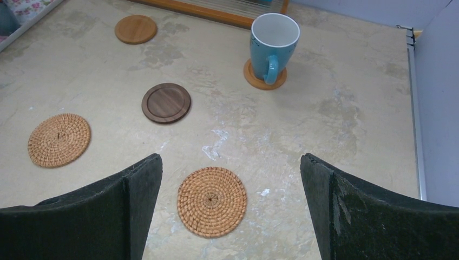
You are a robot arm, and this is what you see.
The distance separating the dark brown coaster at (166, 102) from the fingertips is 32.1 centimeters.
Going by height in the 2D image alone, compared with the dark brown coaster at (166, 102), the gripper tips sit lower.
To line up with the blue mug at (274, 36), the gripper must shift right.
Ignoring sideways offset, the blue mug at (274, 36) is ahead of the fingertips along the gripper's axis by 32.7 centimeters.
